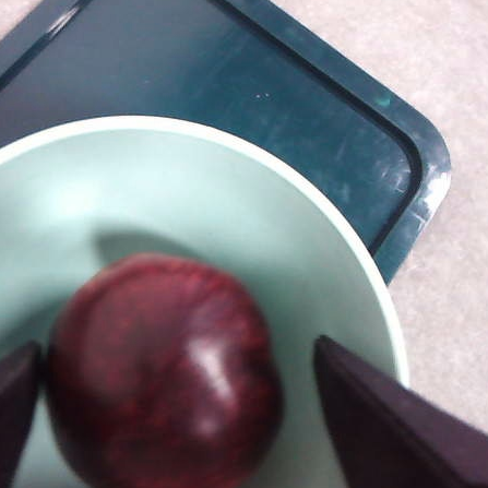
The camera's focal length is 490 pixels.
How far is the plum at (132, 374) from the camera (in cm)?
11.2
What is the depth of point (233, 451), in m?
0.103
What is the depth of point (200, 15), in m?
0.197
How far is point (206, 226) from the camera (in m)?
0.149
